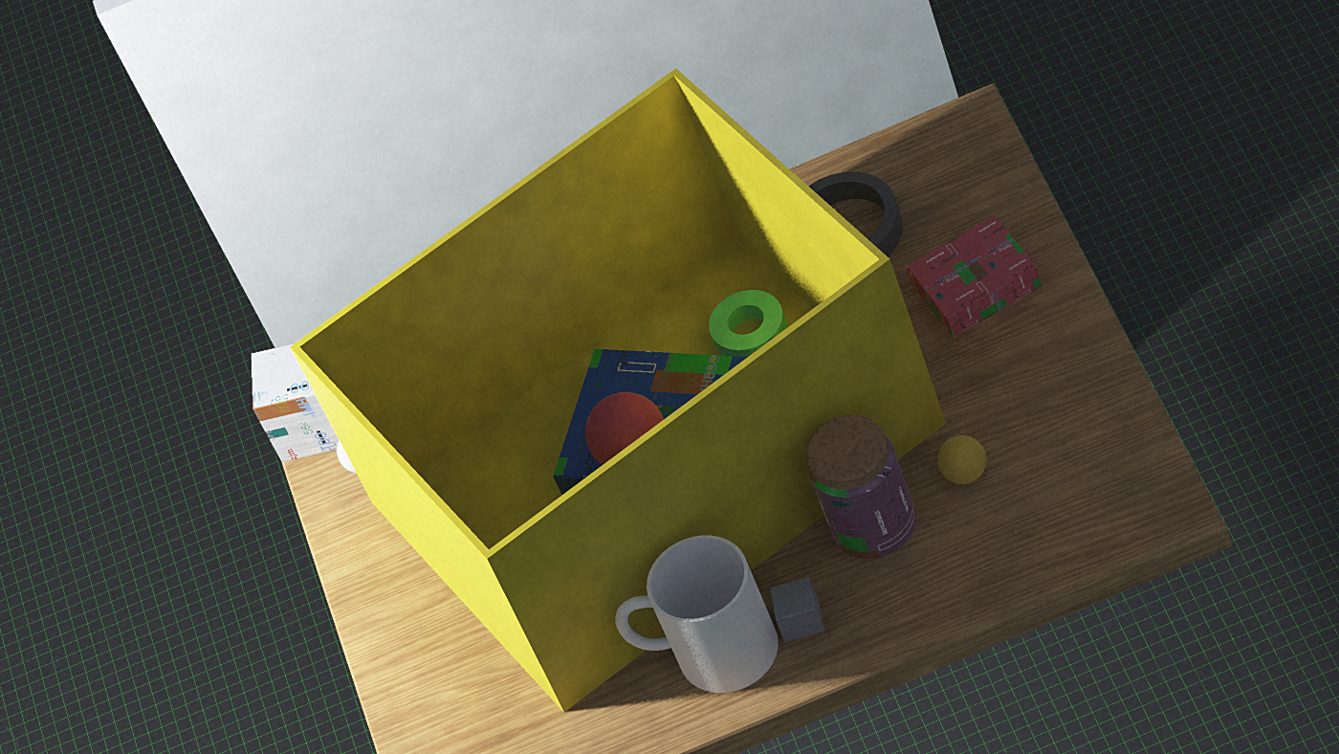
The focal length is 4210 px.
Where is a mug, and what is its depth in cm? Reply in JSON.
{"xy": [707, 614], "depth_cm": 343.0}
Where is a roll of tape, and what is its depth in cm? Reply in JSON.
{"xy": [741, 312], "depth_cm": 360.2}
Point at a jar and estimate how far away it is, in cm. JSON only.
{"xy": [861, 487], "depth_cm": 335.2}
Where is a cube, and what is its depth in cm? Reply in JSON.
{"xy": [797, 609], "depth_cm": 337.3}
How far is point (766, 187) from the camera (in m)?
3.479
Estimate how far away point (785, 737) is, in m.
4.460
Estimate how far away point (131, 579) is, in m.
4.822
